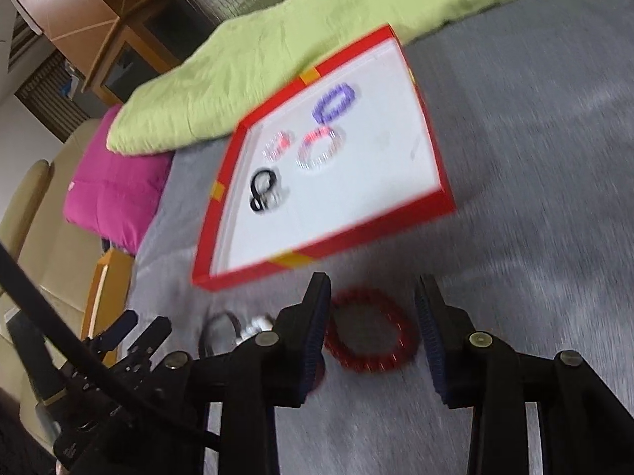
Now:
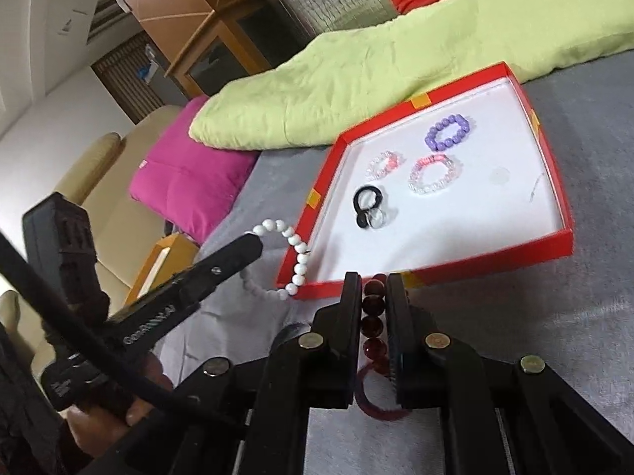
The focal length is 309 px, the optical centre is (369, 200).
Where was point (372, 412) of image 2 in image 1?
hidden
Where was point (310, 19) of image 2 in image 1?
[214, 8]
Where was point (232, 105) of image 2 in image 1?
[141, 111]
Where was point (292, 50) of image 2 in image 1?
[197, 43]
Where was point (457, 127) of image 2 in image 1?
[343, 96]
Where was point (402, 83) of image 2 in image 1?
[292, 61]
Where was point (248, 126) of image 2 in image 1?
[157, 128]
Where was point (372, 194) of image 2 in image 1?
[267, 177]
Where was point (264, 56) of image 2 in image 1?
[172, 53]
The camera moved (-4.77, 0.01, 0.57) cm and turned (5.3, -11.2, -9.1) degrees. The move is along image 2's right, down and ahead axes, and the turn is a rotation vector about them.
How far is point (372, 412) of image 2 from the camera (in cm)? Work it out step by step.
Match in image 1: hidden, so can't triangulate
Estimated depth ~ 17.4 cm
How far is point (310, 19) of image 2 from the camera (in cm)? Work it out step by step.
Match in image 1: (214, 8)
Lens distortion: too large to triangulate
Estimated depth ~ 96.3 cm
